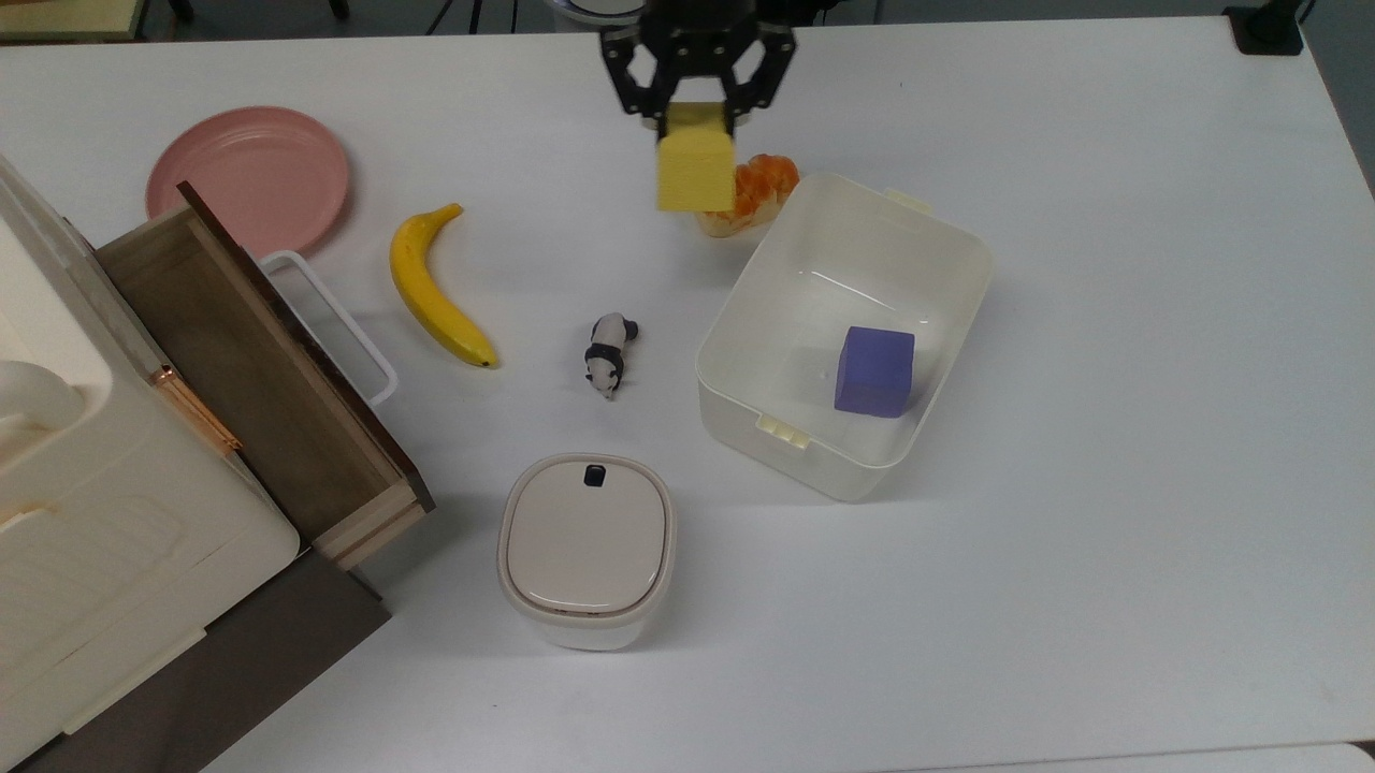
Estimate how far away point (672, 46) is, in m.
0.662
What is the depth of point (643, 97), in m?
0.704
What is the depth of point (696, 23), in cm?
62.4
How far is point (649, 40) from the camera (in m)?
0.660
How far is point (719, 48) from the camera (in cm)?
66.1
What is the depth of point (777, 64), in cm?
68.5
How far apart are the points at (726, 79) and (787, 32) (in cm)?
5.3
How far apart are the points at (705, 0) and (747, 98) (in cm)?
11.1
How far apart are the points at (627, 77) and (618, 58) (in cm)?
1.7
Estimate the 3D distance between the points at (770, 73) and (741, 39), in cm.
3.6
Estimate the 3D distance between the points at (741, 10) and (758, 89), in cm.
8.1
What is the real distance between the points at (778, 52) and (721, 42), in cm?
4.4
